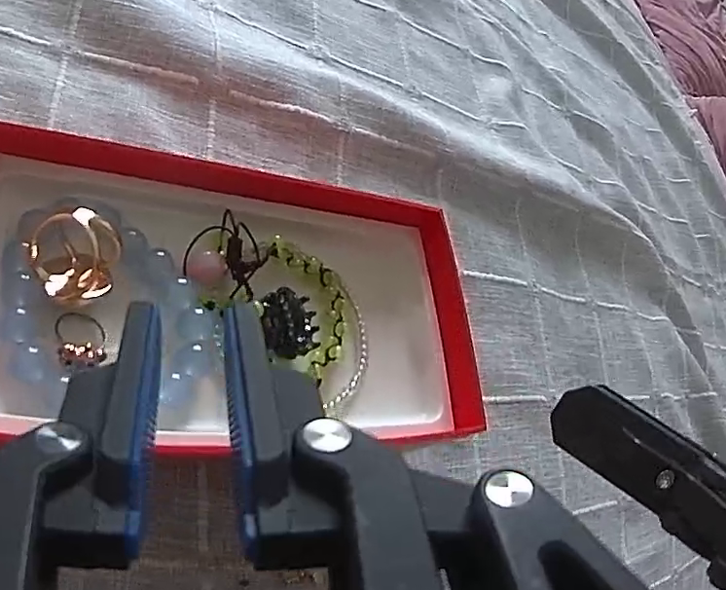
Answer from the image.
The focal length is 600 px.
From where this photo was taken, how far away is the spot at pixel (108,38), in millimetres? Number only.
239
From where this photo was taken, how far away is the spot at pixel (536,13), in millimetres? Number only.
624
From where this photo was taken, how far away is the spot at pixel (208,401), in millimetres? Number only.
177
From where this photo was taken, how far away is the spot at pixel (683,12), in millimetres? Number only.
1061
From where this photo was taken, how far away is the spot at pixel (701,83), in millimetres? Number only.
995
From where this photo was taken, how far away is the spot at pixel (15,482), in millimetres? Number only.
65
